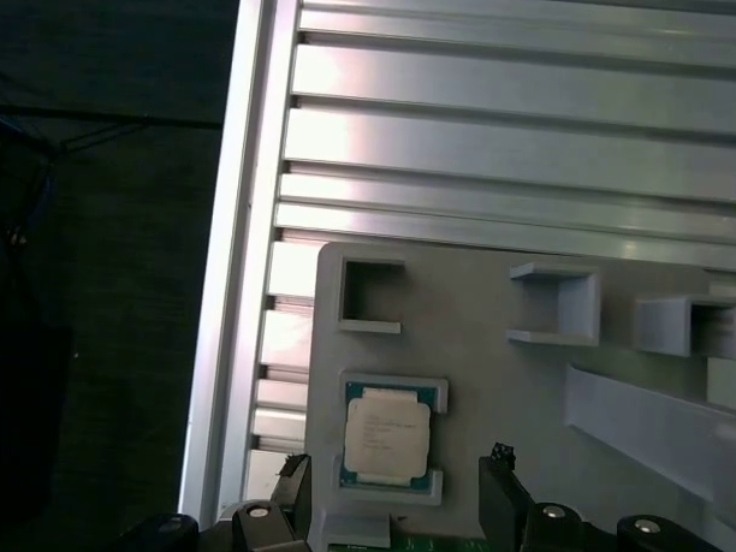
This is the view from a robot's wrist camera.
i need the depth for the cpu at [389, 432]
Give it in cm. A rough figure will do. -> 25
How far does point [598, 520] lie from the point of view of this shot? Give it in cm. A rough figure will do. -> 26
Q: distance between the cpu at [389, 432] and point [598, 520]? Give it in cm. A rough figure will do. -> 13
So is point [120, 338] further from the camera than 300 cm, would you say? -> No
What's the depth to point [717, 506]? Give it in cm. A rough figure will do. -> 13
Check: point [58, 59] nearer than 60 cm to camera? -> No
